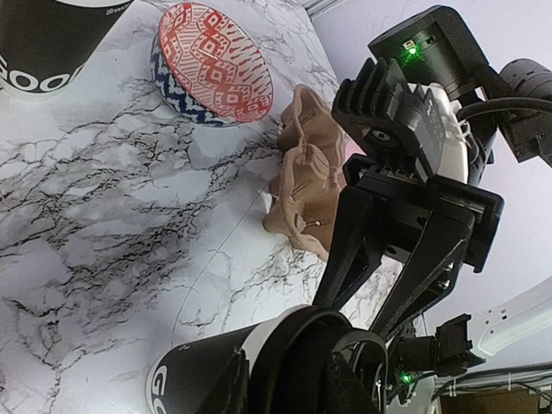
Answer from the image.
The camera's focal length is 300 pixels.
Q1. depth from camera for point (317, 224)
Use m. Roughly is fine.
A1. 0.32

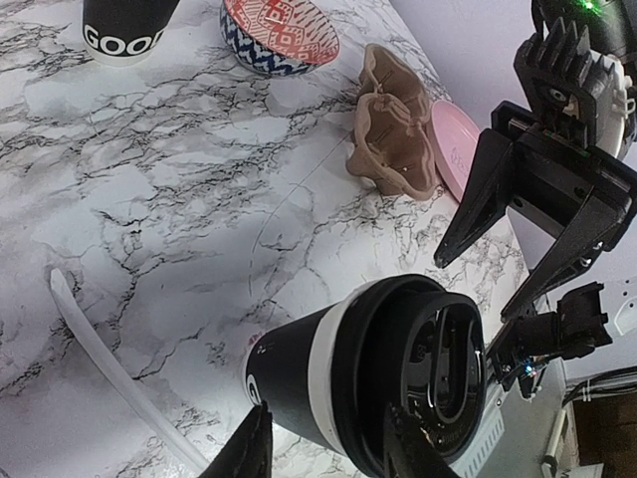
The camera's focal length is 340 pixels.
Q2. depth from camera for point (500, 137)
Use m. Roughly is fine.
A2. 0.16

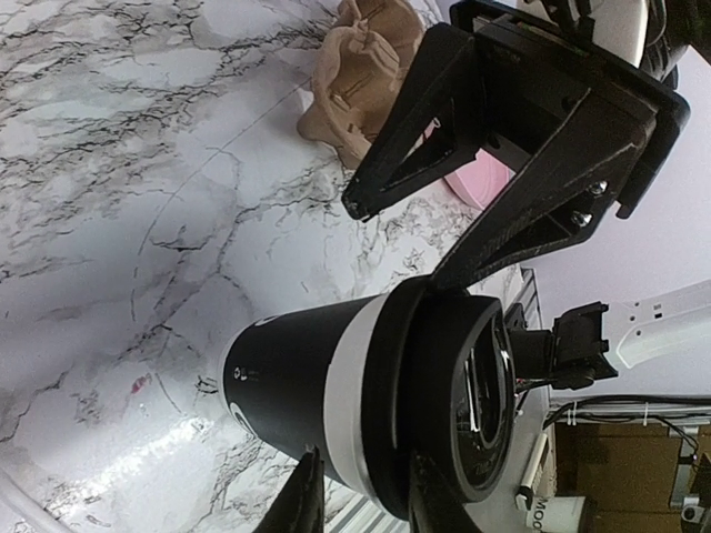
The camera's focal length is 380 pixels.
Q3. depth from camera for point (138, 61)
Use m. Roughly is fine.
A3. 0.15

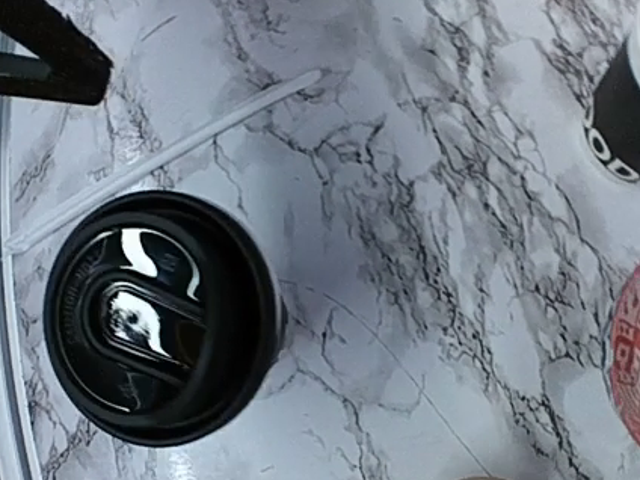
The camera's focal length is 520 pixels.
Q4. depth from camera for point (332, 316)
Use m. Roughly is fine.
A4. 0.28

